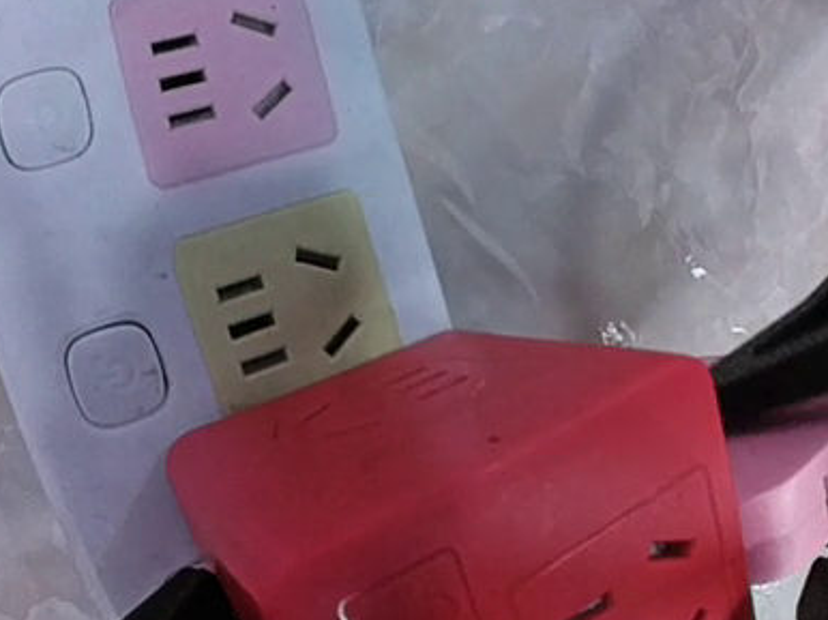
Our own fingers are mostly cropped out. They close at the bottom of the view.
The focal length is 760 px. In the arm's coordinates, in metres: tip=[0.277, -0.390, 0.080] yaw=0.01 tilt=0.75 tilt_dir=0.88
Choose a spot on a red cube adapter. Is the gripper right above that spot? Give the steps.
Red cube adapter: at (475, 533)
Spot straight below the gripper: (513, 608)
Gap right in the image ≈ -0.016 m
Gap up in the image ≈ 0.019 m
Image right, in the arm's axes = (cos(yaw), sin(yaw)) = (cos(0.01), sin(0.01)) = (1.000, 0.010)
Image up, in the arm's axes = (-sin(yaw), cos(yaw)) = (-0.010, 1.000)
Move = gap right × image right + gap up × image up = -0.016 × (1.000, 0.010) + 0.019 × (-0.010, 1.000) = (-0.016, 0.019) m
New position = tip + move = (0.277, -0.390) + (-0.016, 0.019) = (0.261, -0.371) m
Distance to move = √((-0.016)² + 0.019²) = 0.025 m
Lined up (within 0.02 m)? 0.025 ≥ 0.02, so no
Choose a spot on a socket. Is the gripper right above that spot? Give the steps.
Socket: at (224, 71)
Spot straight below the gripper: (513, 608)
Gap right in the image ≈ -0.031 m
Gap up in the image ≈ 0.080 m
Image right, in the arm's axes = (cos(yaw), sin(yaw)) = (cos(0.01), sin(0.01)) = (1.000, 0.010)
Image up, in the arm's axes = (-sin(yaw), cos(yaw)) = (-0.010, 1.000)
Move = gap right × image right + gap up × image up = -0.031 × (1.000, 0.010) + 0.080 × (-0.010, 1.000) = (-0.032, 0.080) m
New position = tip + move = (0.277, -0.390) + (-0.032, 0.080) = (0.245, -0.310) m
Distance to move = √((-0.032)² + 0.080²) = 0.086 m
Lined up (within 0.02 m)? 0.086 ≥ 0.02, so no
